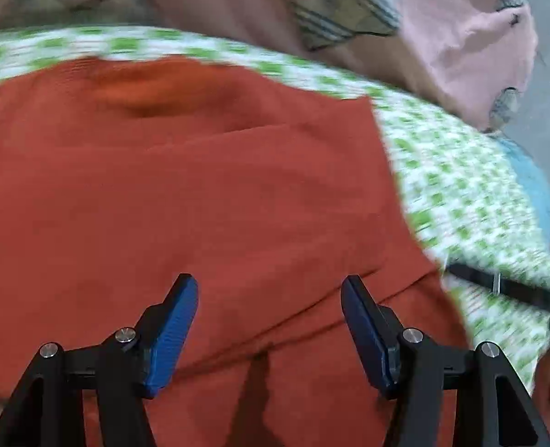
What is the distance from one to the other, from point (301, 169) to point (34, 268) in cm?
19.0

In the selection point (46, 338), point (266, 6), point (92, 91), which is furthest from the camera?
point (266, 6)

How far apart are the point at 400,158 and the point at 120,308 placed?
29.8cm

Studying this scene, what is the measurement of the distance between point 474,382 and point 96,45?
0.325 m

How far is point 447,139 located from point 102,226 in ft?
1.489

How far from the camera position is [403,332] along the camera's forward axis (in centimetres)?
7.5

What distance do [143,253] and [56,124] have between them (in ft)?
0.380

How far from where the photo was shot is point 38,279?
114 millimetres

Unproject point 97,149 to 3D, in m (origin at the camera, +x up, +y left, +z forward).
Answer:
(0.046, 0.115, 0.153)

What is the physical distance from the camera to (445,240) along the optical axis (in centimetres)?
27.0

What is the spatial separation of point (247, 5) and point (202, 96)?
0.510 feet

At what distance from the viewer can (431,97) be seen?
39.7 centimetres

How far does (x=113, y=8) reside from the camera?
0.195m

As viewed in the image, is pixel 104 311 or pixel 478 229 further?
pixel 478 229

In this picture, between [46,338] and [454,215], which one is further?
[454,215]

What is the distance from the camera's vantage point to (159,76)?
0.178m

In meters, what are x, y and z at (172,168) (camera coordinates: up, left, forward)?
(0.034, 0.064, 0.167)

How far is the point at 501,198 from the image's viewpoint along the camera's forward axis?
0.386m

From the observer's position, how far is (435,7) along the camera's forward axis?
0.281 metres

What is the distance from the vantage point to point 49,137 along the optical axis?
141 millimetres

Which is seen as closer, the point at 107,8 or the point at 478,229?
the point at 107,8

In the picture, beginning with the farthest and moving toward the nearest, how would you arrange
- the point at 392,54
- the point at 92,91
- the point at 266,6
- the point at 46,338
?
the point at 392,54 > the point at 266,6 > the point at 92,91 > the point at 46,338

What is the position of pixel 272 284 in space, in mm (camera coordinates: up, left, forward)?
(-35, 1, 162)
